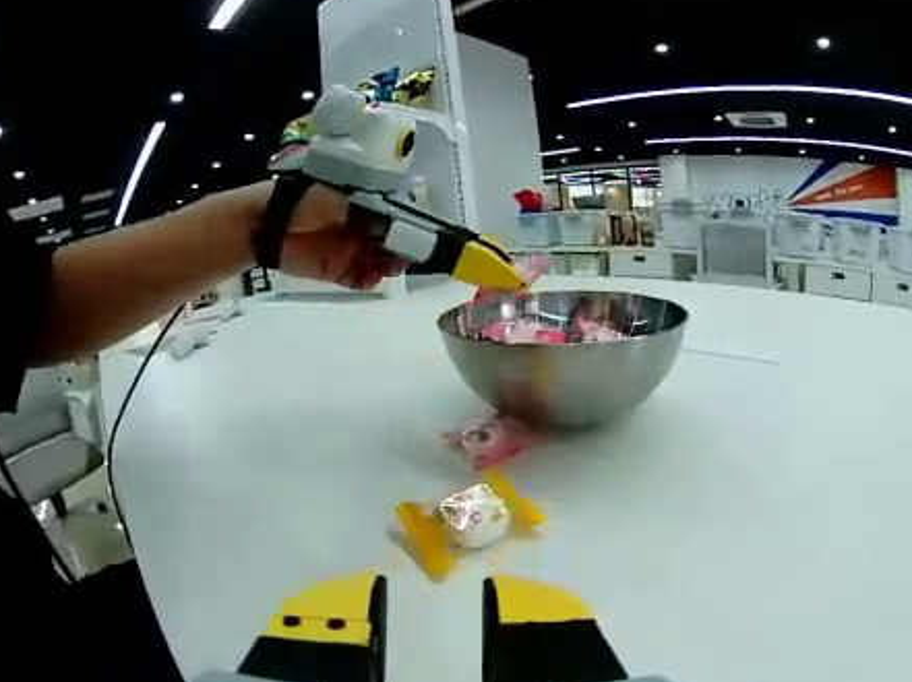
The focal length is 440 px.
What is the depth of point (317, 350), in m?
0.684
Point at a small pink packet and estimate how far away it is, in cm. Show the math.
Position in the image: (495, 439)
Edges: (462, 452), (528, 428)
Apparent size = √((528 − 462)² + (452 − 428)²) = 70 px
Actual size ≈ 5.1 cm
Distance from the camera = focal length × actual size ÷ apparent size = 440 × 5.1 ÷ 70 = 32.1 cm
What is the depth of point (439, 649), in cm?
15.6
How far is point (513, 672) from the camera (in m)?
0.064
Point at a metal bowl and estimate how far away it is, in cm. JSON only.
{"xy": [584, 385], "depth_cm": 26.0}
